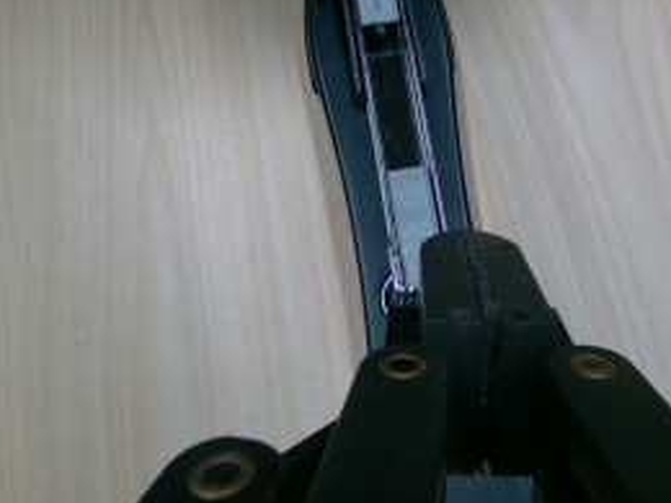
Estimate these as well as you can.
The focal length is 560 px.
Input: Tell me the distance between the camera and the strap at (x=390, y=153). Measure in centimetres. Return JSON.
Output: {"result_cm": 17.0}
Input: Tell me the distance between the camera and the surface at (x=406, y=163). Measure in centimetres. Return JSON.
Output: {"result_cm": 16.9}
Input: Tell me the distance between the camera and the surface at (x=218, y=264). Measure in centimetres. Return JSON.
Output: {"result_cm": 20.7}
